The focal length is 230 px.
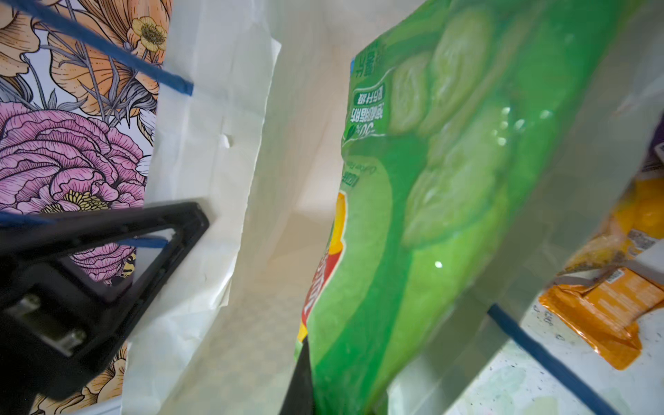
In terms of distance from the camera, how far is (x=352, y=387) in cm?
6.4

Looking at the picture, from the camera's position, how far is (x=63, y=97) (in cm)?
41.2

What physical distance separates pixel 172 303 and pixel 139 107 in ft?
1.772

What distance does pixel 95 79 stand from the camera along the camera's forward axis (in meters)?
0.437

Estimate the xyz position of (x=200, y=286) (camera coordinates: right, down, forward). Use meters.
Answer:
(-0.074, 0.037, 0.139)

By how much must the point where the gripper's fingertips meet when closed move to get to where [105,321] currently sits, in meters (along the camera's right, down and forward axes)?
(-0.098, -0.008, 0.010)

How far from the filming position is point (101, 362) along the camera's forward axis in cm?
10.1

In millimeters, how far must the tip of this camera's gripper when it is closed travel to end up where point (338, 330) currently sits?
27

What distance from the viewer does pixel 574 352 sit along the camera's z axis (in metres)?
0.228

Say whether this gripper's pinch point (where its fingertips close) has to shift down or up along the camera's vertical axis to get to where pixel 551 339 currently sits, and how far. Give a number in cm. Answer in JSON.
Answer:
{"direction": "down", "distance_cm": 6.4}

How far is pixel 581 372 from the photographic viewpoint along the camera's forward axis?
224 millimetres

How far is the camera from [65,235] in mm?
90

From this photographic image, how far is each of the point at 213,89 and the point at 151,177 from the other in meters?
0.050

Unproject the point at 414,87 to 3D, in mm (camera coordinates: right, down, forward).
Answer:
(31, -43, 81)

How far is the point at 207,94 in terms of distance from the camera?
11.4cm

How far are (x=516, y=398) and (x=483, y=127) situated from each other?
32.4 cm

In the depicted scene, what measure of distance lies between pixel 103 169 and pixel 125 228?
1.698 ft

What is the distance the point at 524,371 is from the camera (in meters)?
0.249

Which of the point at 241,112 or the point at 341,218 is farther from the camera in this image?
the point at 241,112

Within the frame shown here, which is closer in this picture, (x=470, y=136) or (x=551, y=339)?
(x=470, y=136)

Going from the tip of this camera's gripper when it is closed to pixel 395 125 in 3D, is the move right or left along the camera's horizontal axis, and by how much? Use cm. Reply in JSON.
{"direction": "right", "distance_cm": 2.7}

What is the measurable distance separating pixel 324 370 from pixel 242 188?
10.2cm

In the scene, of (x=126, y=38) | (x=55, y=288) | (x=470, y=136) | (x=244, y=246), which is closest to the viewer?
(x=470, y=136)

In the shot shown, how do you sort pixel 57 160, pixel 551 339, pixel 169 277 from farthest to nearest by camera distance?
pixel 57 160, pixel 551 339, pixel 169 277

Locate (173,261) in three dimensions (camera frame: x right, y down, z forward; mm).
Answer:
(-77, 20, 118)

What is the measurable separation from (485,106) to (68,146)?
637 mm

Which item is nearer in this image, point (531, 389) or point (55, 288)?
point (55, 288)
